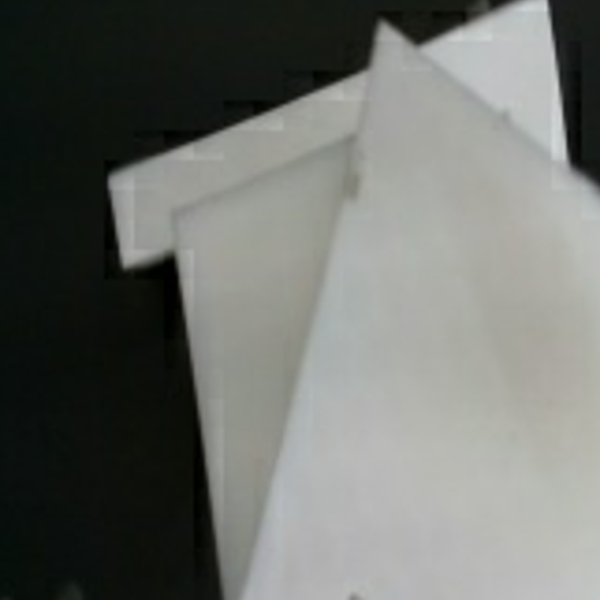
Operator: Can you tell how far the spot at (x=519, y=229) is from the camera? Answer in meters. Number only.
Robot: 0.08
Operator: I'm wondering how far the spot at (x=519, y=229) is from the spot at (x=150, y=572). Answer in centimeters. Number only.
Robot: 22
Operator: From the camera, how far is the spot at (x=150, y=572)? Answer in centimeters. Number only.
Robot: 26
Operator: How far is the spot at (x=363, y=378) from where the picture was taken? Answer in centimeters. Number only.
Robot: 9
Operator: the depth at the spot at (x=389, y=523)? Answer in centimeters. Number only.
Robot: 9
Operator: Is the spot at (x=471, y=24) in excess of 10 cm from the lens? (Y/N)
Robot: Y.
